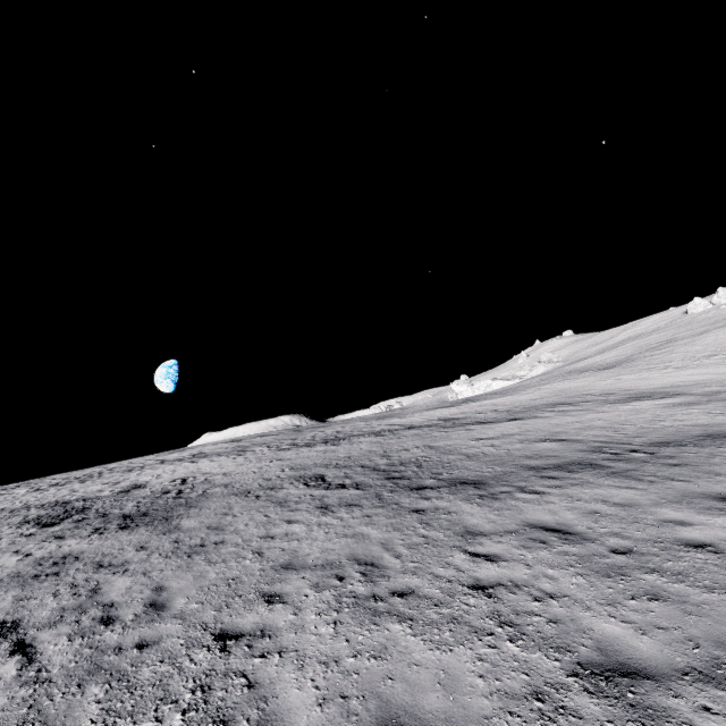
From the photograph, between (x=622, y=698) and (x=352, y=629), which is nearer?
(x=622, y=698)

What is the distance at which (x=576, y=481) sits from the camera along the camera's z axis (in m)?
10.9

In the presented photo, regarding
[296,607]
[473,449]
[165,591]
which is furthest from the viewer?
[473,449]

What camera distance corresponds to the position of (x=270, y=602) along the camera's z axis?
253 inches

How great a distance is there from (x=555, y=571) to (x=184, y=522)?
11.2m

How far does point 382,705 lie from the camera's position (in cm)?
406

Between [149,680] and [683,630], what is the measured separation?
23.2 ft

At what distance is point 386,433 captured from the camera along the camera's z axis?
93.5 ft

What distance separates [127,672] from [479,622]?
505 centimetres

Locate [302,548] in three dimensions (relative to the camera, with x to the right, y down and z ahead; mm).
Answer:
(-1445, 4415, 8641)

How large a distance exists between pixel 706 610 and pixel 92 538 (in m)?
15.5

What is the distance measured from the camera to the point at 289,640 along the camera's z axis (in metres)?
5.36

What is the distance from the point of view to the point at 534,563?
666 cm

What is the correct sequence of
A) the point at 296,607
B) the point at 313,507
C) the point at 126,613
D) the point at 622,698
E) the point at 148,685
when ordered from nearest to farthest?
the point at 622,698
the point at 148,685
the point at 296,607
the point at 126,613
the point at 313,507

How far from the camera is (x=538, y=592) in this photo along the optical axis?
227 inches

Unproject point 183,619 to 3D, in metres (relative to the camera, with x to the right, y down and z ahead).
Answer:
(-3.10, 4.42, 6.25)

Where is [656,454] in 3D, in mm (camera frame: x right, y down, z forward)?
(10167, 3166, 12586)

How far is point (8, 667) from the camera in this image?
18.3ft

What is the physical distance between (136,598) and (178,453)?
162 ft

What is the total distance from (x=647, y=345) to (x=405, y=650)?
6133 cm

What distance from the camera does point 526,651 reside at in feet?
15.1

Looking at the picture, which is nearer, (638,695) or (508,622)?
(638,695)
